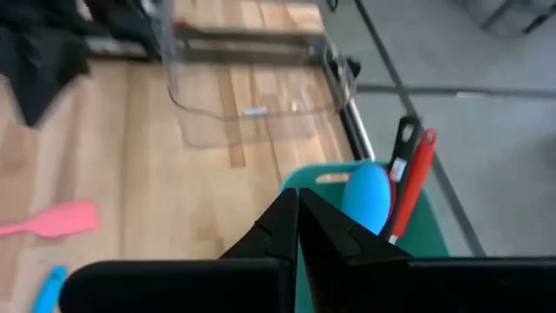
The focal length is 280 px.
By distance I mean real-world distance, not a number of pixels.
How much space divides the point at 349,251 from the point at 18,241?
0.395 metres

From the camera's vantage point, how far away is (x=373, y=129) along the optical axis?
5.314 ft

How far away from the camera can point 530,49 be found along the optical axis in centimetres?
253.0

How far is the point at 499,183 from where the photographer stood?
1.675 meters

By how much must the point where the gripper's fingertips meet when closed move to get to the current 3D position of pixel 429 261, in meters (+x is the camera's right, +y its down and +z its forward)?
(0.010, -0.005, -0.072)

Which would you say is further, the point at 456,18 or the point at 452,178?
the point at 456,18

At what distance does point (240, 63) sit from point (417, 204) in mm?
367

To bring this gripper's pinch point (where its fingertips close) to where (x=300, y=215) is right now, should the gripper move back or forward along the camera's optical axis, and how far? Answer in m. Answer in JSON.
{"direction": "back", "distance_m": 0.019}

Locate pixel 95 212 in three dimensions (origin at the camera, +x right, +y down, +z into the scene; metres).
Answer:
(-0.219, 0.068, 0.340)

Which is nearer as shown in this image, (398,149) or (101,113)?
(398,149)

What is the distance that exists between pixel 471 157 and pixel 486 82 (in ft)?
2.673

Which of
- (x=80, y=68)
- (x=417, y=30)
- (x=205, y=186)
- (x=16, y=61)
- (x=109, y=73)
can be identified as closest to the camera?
(x=16, y=61)

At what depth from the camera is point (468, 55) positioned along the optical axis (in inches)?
88.50

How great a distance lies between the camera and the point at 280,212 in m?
0.083

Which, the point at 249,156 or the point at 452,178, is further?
the point at 452,178

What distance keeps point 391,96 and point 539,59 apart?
180.8cm

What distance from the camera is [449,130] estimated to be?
178.2 centimetres

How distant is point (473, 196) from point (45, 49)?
1.902 metres

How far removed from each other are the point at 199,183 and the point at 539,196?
2.161 m

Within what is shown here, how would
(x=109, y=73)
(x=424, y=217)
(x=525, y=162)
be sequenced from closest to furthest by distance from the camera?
(x=424, y=217) → (x=109, y=73) → (x=525, y=162)

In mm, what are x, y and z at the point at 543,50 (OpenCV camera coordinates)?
(2435, -958, 2567)

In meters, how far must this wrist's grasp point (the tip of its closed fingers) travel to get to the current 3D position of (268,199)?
0.300

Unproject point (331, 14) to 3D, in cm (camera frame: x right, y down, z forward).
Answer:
(39.4, -101.8, 203.0)

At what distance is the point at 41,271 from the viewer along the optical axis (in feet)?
0.991

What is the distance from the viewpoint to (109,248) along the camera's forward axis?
12.90 inches

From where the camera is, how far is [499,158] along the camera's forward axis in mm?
1775

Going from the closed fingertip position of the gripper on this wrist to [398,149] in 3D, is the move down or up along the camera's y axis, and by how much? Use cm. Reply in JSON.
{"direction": "up", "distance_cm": 2.7}
